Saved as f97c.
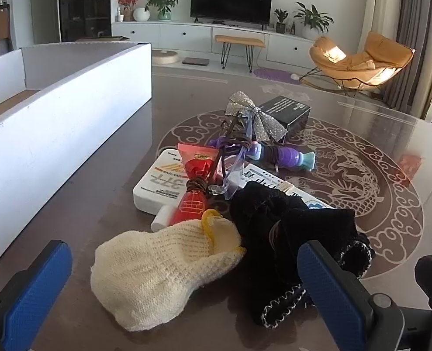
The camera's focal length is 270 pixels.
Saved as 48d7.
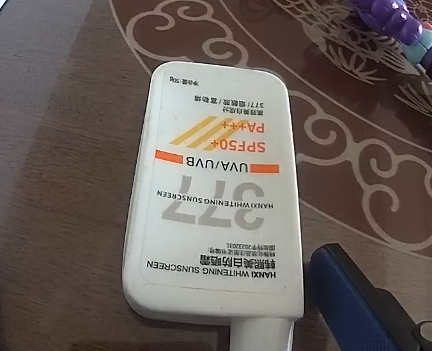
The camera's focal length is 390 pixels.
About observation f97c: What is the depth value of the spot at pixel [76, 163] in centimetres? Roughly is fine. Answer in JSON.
{"estimate_cm": 25}

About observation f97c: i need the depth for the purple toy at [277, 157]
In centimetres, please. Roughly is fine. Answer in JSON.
{"estimate_cm": 28}

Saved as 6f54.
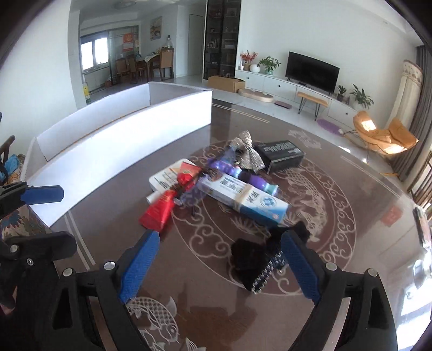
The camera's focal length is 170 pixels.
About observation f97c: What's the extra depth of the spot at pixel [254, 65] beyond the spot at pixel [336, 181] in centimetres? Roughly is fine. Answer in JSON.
{"estimate_cm": 242}

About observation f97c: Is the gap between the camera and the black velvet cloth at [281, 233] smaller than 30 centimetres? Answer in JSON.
{"estimate": true}

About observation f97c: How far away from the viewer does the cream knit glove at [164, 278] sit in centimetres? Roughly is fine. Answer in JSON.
{"estimate_cm": 13}

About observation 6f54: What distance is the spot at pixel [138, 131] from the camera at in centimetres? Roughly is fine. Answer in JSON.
{"estimate_cm": 28}

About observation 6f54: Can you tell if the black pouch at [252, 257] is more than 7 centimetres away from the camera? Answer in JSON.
{"estimate": true}

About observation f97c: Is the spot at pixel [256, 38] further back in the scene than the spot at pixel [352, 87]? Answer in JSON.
{"estimate": true}

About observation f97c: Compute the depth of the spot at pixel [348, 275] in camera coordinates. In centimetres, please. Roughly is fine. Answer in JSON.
{"estimate_cm": 8}

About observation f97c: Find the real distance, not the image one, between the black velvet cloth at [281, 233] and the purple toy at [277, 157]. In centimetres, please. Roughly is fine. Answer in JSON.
{"estimate_cm": 16}

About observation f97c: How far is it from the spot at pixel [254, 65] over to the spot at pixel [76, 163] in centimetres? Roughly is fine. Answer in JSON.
{"estimate_cm": 279}

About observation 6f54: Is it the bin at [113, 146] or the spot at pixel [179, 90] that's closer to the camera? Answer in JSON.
{"estimate": "bin at [113, 146]"}

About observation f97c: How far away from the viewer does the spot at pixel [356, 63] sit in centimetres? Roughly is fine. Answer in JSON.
{"estimate_cm": 170}

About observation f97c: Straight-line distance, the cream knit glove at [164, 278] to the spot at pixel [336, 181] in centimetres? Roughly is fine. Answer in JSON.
{"estimate_cm": 24}

